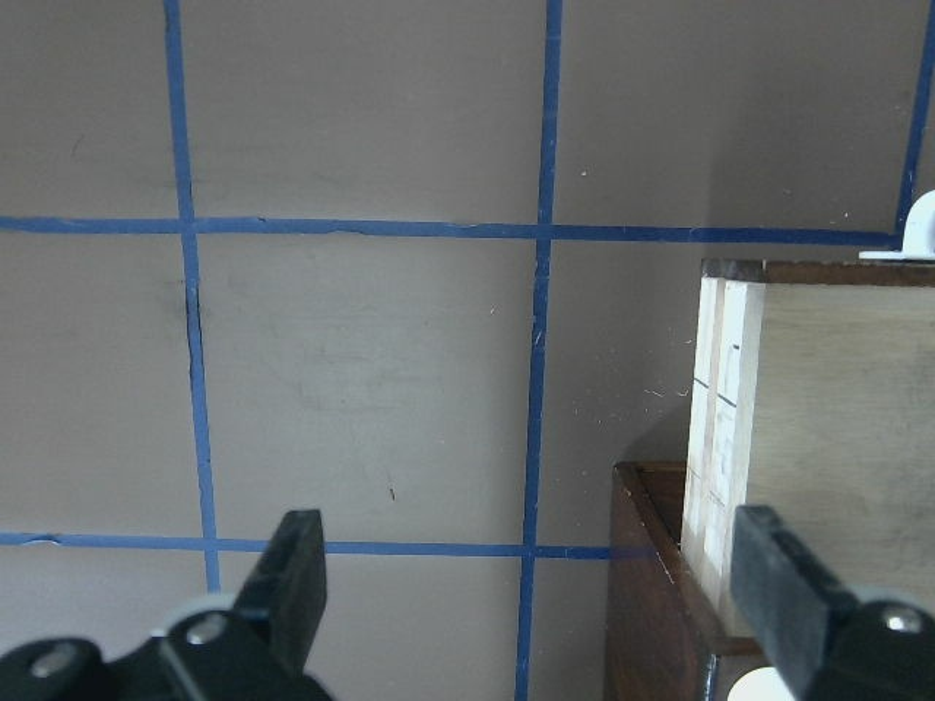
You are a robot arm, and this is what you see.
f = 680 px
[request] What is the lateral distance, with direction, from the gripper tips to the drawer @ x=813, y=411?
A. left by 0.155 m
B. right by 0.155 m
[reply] B.
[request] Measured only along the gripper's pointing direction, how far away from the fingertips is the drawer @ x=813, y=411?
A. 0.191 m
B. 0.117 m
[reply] A.
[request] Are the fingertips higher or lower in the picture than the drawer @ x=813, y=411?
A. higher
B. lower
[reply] B.
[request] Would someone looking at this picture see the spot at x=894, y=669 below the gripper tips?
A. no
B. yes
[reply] B.
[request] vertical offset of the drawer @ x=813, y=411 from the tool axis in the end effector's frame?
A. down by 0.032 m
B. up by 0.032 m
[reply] A.
